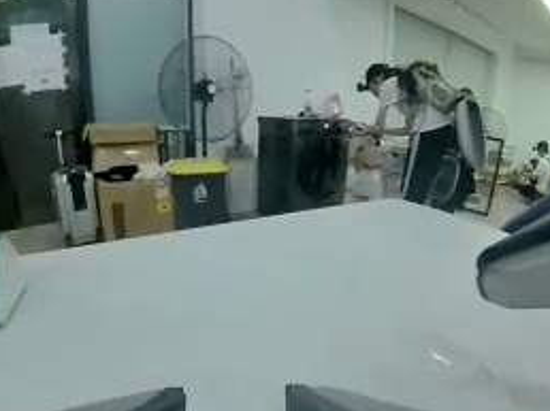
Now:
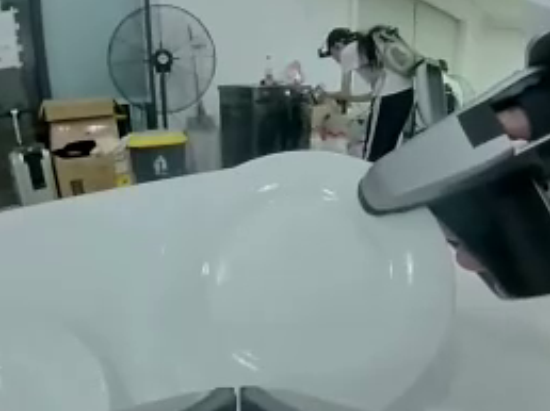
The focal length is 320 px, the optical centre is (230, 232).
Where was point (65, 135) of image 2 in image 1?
[107, 158]
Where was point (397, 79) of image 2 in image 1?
[437, 115]
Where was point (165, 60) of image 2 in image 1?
[212, 91]
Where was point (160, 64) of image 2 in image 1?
[208, 94]
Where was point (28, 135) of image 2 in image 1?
[70, 156]
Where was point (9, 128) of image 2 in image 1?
[52, 148]
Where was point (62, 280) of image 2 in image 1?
[179, 330]
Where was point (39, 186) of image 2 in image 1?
[80, 207]
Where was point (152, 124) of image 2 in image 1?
[190, 151]
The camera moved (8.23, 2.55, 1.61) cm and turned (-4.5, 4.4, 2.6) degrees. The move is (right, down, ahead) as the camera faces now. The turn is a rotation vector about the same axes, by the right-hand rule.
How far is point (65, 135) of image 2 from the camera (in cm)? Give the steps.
Match in image 1: (107, 158)
Lens distortion: too large to triangulate
Depth by eye: about 207.1 cm
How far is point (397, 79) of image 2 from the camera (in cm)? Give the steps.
Match in image 1: (437, 115)
Lens distortion: too large to triangulate
Depth by eye: about 170.2 cm
